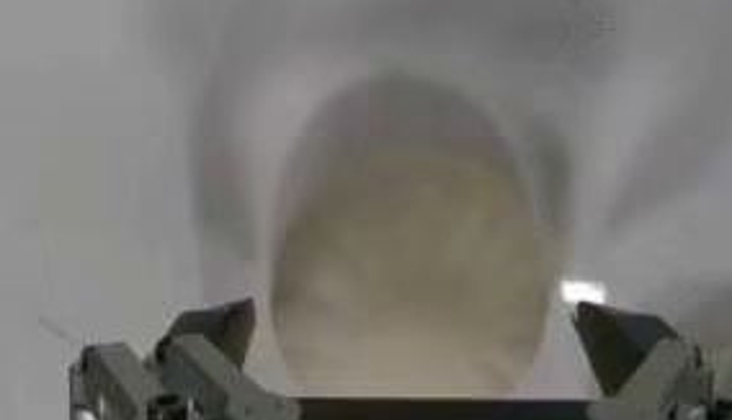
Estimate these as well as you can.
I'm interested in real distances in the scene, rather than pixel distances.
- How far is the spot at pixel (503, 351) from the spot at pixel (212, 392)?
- 4.5 inches
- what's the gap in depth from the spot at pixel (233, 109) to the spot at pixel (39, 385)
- 1.7 inches
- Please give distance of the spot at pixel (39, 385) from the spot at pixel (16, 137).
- 3.2 inches
